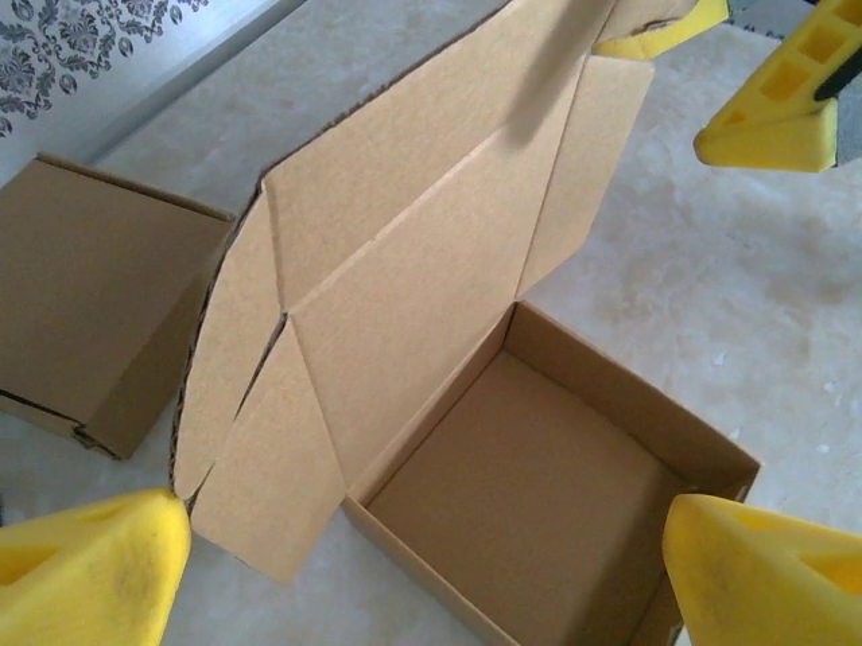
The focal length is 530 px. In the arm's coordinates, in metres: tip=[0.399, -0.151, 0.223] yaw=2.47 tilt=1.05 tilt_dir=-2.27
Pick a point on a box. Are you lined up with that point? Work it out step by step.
Box: at (109, 256)
Spot straight below the gripper: (405, 623)
Gap right in the picture ≈ -0.182 m
Gap up in the picture ≈ 0.185 m
Picture right, in the arm's axes = (cos(yaw), sin(yaw)) = (cos(2.47), sin(2.47)) = (-0.783, 0.622)
Picture up, in the arm's axes = (-sin(yaw), cos(yaw)) = (-0.622, -0.783)
Move = gap right × picture right + gap up × picture up = -0.182 × (-0.783, 0.622) + 0.185 × (-0.622, -0.783) = (0.027, -0.258) m
Goal = tip + move = (0.399, -0.151) + (0.027, -0.258) = (0.426, -0.409) m
Length of the move = √(0.027² + (-0.258)²) = 0.259 m
Lined up (within 0.02 m)? 0.259 ≥ 0.02, so no
